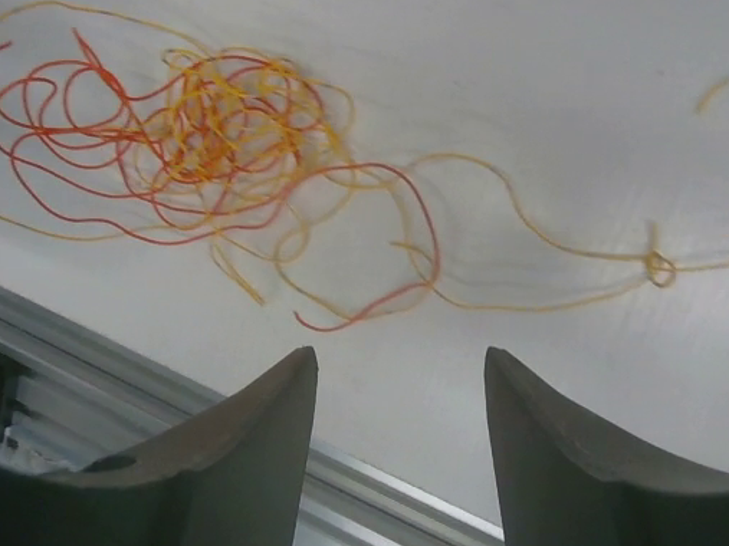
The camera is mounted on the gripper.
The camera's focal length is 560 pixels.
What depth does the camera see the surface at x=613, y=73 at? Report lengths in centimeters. About 27.4 centimeters
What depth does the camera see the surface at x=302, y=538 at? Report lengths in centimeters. About 36.0 centimeters
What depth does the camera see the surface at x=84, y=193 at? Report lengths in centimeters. About 38.3 centimeters
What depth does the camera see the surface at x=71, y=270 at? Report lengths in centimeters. About 39.4 centimeters
